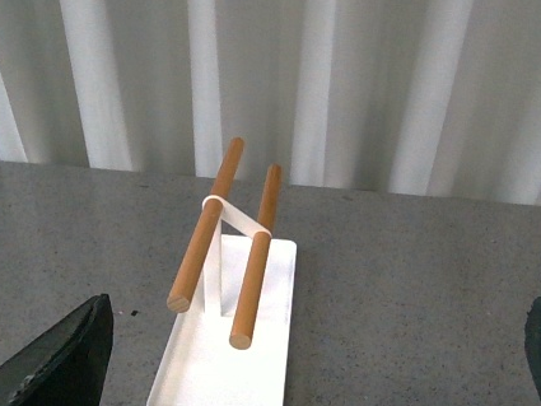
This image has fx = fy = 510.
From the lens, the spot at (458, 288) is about 54 centimeters away.
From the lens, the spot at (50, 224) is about 61 centimeters away.
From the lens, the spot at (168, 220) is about 63 centimeters away.
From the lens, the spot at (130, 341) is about 46 centimeters away.
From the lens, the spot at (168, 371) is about 43 centimeters away.
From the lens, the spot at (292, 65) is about 64 centimeters away.
